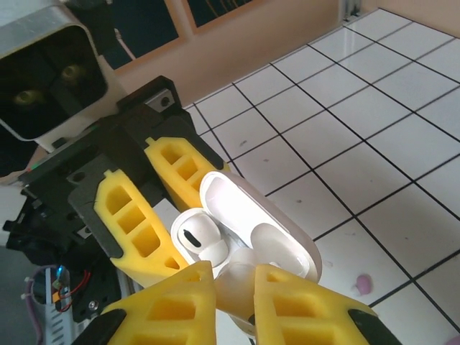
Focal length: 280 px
real length of the white earbud, in centimeters? -> 2.2 cm.
Before I do anything, I need to know how wide the white earbud is. Give it in centimeters. -> Somewhere near 1.4 cm.
